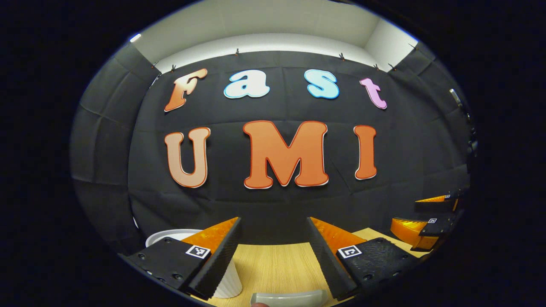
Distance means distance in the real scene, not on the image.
### I'm wondering how far pixel (311,206) is from pixel (229,201). Round it.
0.22 m

### How far are pixel (206,207) and pixel (212,198) from each other? Round it.
0.04 m

### In this picture, how far from the camera is pixel (311,206)? Round it.
0.34 m

